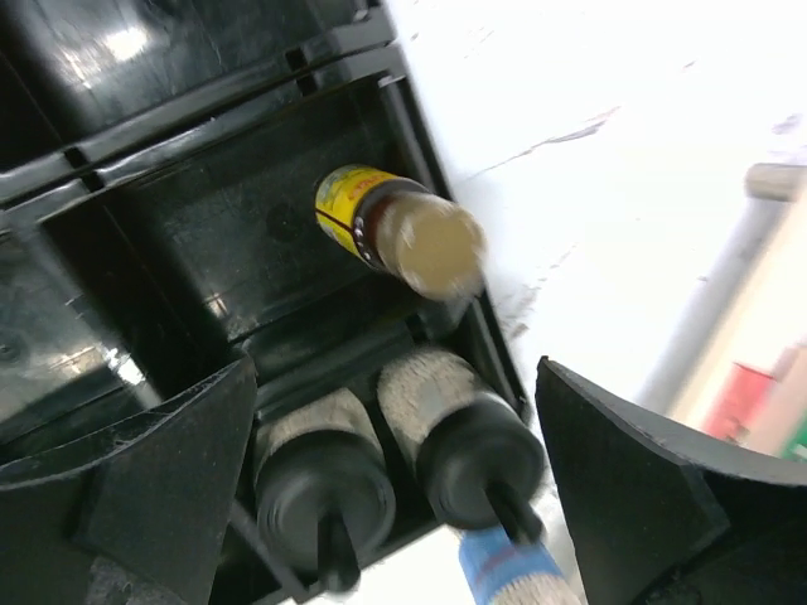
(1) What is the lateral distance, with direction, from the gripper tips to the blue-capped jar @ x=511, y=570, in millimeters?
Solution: Maybe 70 millimeters to the right.
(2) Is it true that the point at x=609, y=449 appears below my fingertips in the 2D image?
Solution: Yes.
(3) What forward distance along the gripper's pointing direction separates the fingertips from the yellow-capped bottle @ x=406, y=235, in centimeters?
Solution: About 2.6 centimeters, forward only.
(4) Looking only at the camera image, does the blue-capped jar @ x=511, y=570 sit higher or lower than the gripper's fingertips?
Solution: The blue-capped jar @ x=511, y=570 is lower in the camera image.
